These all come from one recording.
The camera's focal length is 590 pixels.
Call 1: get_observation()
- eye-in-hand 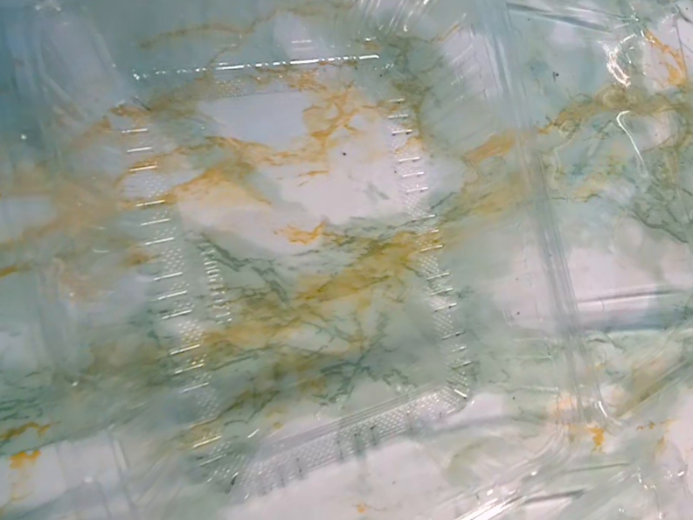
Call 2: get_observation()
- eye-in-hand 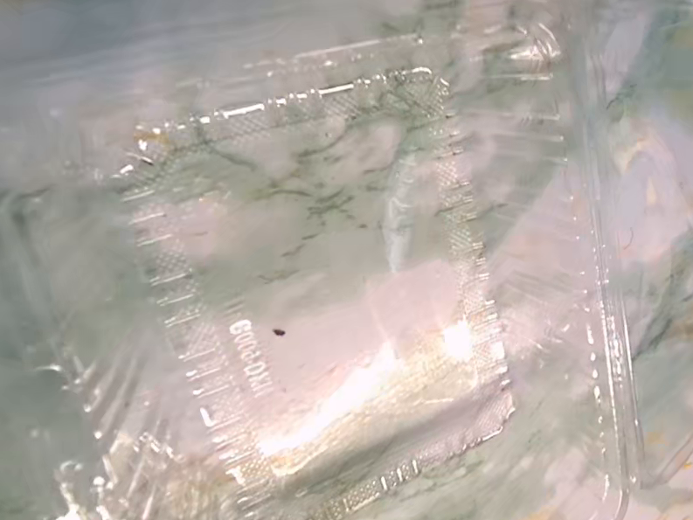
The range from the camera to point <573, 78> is 204 mm.
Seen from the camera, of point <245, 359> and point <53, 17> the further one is point <245, 359>.
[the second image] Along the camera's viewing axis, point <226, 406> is 206 mm out.
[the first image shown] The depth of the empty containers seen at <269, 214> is 234 mm.
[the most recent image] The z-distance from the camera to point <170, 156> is 185 mm.
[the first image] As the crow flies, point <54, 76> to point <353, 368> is 131 mm.
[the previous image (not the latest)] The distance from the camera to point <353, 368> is 232 mm.
